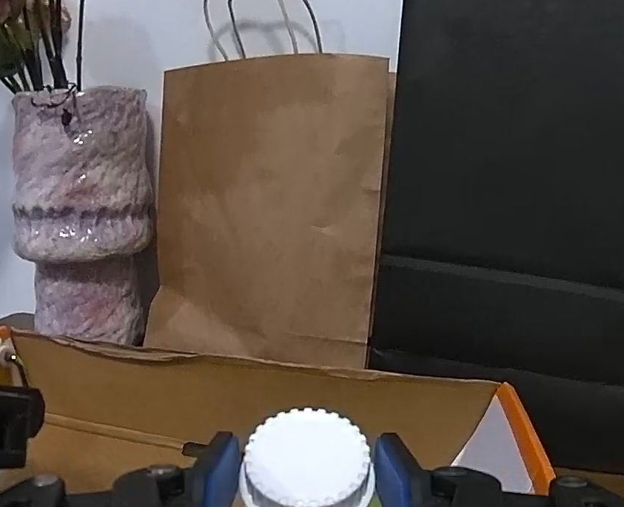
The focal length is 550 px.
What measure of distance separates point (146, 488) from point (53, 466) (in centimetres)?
26.5

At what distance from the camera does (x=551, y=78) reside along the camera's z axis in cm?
31.2

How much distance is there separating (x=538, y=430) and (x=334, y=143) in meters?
0.253

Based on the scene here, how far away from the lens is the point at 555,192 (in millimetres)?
320

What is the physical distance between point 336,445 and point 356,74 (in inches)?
12.69

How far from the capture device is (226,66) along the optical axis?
1.441 feet

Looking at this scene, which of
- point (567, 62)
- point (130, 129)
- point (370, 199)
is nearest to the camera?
point (567, 62)

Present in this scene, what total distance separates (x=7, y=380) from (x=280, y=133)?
0.292 meters

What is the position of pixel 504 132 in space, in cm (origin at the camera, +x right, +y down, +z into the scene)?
(12.0, -7.8, 32.6)

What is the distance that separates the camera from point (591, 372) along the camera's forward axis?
323mm

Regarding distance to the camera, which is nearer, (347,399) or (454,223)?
(347,399)

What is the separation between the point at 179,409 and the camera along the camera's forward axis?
13.13 inches

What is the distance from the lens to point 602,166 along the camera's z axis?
1.008 ft

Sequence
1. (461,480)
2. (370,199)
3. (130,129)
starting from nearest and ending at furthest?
(461,480) < (370,199) < (130,129)

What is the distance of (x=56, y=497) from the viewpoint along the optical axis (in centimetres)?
7.9

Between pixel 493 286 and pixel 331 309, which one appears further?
pixel 331 309

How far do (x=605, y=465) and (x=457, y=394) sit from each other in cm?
13.7

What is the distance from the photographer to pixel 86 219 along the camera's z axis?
1.418ft

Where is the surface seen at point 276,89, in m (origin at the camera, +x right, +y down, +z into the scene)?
(-0.028, -0.129, 0.420)

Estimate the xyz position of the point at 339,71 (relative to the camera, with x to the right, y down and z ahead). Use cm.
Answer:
(2.1, -13.9, 40.4)

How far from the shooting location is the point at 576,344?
325 mm

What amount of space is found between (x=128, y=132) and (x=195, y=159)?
63 mm

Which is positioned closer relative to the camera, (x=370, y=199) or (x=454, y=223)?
(x=454, y=223)
